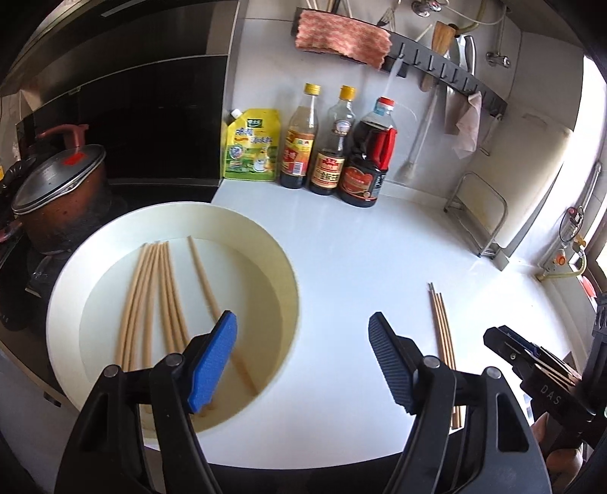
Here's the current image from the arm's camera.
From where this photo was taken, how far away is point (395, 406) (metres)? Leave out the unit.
0.217

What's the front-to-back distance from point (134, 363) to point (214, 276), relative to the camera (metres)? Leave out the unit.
0.108

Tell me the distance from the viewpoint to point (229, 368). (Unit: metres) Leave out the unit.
0.203

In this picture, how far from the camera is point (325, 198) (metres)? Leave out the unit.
0.527

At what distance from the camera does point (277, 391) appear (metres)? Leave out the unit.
0.216

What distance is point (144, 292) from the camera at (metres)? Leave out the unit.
0.234

